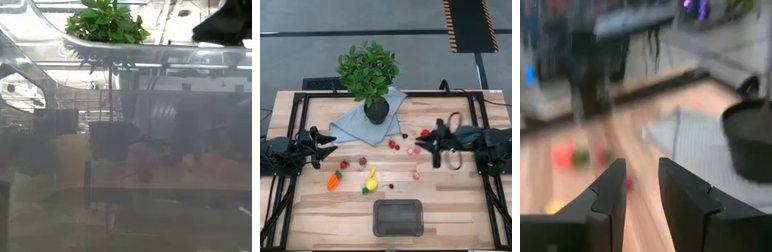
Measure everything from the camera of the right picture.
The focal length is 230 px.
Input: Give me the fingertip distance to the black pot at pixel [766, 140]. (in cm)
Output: 25.8 cm
